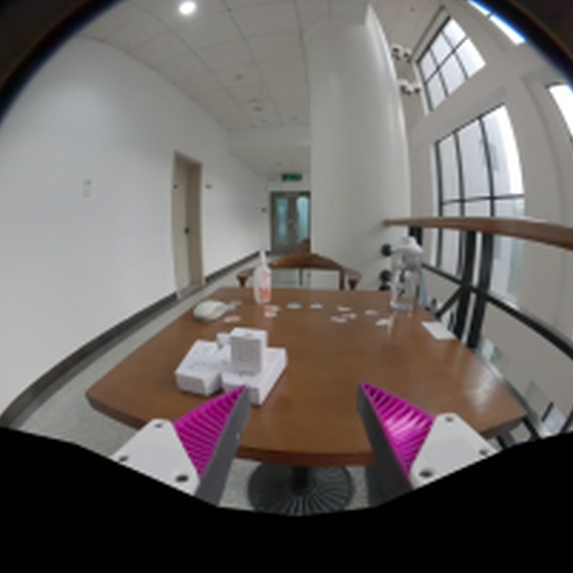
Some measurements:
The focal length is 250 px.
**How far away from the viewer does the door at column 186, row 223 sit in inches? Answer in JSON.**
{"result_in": 148.6}

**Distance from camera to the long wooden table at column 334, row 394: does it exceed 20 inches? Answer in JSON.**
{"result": false}

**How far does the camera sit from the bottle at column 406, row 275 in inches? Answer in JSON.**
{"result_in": 24.1}

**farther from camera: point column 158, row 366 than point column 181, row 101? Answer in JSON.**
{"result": false}

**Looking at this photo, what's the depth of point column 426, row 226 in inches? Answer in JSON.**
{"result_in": 38.6}

